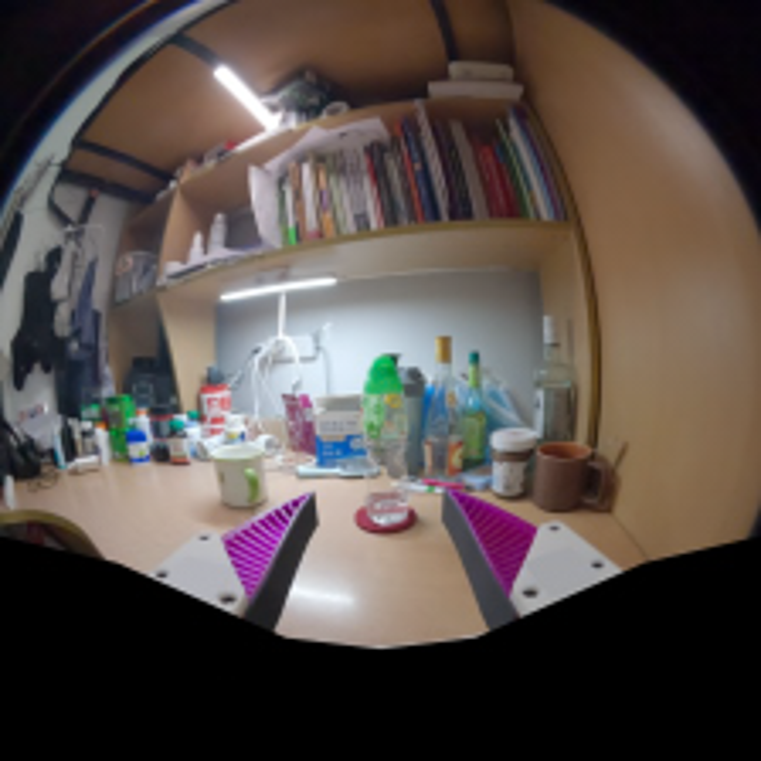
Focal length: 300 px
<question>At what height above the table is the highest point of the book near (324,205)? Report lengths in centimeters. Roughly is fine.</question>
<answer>67 cm</answer>
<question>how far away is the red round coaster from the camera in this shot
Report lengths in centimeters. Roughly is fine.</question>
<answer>40 cm</answer>
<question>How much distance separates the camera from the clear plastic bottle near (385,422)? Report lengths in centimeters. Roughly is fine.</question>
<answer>37 cm</answer>
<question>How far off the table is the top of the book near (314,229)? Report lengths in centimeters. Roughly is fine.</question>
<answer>66 cm</answer>
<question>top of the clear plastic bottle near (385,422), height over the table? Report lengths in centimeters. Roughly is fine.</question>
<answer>22 cm</answer>
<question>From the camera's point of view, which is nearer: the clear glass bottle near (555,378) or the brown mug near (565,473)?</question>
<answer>the brown mug</answer>
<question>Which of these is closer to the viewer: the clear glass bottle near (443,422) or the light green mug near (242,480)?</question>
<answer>the light green mug</answer>
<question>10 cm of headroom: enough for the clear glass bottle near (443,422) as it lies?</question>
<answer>no</answer>
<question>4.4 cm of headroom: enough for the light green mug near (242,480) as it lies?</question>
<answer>no</answer>
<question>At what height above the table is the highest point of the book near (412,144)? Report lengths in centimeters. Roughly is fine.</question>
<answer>73 cm</answer>
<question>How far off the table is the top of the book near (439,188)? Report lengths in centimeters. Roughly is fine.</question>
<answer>69 cm</answer>
